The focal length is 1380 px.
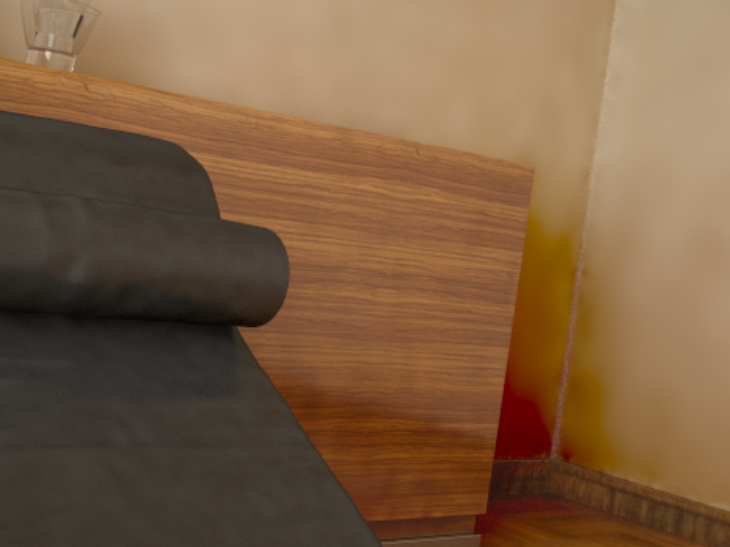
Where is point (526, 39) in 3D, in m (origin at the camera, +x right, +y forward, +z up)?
(0.45, 3.83, 0.66)

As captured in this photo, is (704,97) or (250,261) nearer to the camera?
(250,261)

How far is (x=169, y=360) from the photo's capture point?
66.8 inches

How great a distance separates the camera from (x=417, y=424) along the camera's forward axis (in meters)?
3.09

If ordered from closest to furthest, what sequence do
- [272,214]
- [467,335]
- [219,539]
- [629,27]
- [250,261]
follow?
[219,539] < [250,261] < [272,214] < [467,335] < [629,27]

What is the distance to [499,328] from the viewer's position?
323cm

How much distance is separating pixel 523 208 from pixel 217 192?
0.89m

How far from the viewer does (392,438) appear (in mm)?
3041

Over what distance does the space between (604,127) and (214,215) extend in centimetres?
242

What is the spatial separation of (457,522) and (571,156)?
1.25m

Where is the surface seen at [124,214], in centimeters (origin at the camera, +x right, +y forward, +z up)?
(-28, 162, 7)

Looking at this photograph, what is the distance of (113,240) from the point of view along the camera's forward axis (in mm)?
1587

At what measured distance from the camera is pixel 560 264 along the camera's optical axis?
13.3ft

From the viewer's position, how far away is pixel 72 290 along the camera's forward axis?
61.6 inches

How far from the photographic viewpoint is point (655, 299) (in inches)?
154

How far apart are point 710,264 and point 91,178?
242cm

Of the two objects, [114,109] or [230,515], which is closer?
[230,515]

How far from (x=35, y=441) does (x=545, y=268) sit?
2705mm

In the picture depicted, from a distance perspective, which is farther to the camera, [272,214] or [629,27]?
[629,27]

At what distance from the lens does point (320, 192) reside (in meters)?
2.80

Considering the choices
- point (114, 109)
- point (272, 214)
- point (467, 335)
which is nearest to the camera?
point (114, 109)

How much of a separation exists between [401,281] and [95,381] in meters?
1.46

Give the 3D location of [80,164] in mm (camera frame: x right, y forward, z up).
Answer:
(-360, 1748, 138)
